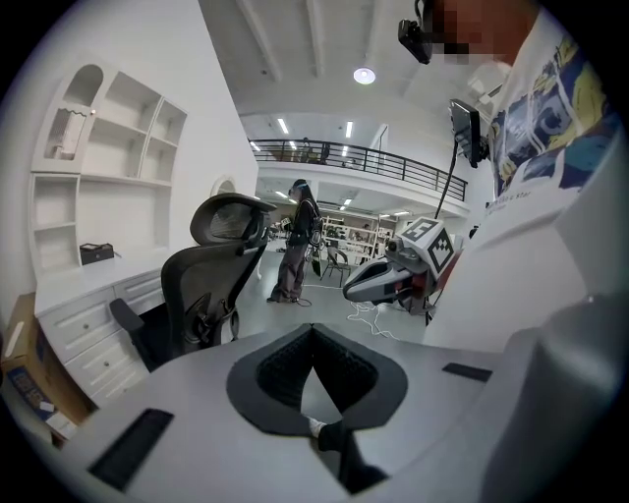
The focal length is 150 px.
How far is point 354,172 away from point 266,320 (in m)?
4.047

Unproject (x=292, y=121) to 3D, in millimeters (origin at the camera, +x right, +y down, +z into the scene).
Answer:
(-745, -4629, 4255)

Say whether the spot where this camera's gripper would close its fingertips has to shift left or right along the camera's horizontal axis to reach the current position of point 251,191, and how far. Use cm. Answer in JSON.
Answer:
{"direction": "left", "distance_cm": 115.4}

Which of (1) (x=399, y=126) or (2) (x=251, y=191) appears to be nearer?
(2) (x=251, y=191)

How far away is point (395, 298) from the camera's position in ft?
0.780

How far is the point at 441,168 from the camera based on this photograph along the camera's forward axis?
353.0 centimetres

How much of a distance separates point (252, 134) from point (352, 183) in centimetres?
437.7

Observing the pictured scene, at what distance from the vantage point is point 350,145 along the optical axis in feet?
12.516

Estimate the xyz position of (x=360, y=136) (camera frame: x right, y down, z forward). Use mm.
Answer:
(1696, -4174, 4445)

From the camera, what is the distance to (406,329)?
1.429m

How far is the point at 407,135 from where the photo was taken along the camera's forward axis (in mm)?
3505

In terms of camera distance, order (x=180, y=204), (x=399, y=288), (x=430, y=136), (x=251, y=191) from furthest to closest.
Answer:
1. (x=430, y=136)
2. (x=251, y=191)
3. (x=180, y=204)
4. (x=399, y=288)

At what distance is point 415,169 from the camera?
364.5cm

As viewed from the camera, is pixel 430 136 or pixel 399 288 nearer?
pixel 399 288

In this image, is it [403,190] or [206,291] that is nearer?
[206,291]

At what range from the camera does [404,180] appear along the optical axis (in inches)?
143.16

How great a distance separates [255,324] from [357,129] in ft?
19.959

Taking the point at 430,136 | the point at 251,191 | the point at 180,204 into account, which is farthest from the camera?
the point at 430,136

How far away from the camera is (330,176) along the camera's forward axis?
387.1cm

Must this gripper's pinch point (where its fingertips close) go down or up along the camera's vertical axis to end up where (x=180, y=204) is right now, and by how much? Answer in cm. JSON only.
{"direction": "up", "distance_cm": 47.3}

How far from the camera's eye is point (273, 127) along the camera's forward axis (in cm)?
442.8

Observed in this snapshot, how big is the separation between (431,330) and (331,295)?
4.704 feet

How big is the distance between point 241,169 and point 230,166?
0.969ft

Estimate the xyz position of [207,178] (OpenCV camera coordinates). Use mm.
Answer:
(-1198, -829, 1377)

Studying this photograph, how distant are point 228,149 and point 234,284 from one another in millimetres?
1885

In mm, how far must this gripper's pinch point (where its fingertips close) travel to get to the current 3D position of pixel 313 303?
1913

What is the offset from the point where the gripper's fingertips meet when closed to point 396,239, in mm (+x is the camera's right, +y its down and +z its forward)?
(145, -75, 142)
